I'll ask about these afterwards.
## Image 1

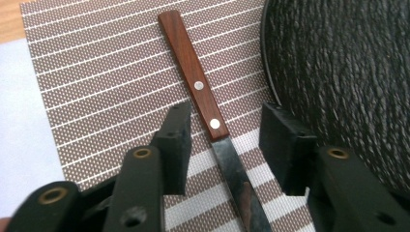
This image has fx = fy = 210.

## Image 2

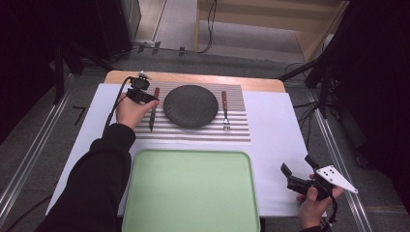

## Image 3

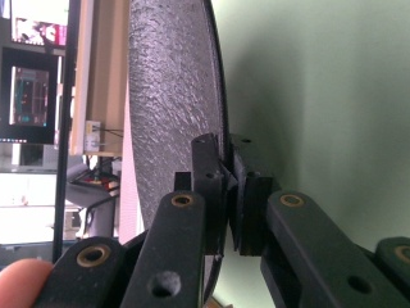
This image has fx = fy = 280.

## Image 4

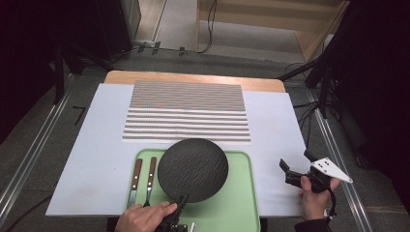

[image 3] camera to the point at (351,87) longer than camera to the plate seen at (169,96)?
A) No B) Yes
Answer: A
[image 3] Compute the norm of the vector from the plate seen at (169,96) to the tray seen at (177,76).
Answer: 0.7 in
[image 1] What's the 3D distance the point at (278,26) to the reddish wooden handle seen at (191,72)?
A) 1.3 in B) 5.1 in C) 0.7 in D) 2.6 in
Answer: D
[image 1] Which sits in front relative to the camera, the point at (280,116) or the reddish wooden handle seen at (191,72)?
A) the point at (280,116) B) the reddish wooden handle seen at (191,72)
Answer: A
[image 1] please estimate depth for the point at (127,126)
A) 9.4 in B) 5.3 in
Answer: B
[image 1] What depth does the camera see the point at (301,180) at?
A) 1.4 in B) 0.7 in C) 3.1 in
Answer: C
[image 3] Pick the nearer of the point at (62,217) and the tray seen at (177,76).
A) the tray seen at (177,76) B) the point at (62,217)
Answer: A
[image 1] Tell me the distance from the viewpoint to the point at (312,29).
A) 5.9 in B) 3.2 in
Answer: A
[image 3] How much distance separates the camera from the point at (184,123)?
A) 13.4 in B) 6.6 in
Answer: B
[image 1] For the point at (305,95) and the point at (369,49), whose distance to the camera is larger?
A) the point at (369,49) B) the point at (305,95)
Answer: A
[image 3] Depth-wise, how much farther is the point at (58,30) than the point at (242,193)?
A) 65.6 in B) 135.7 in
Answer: A
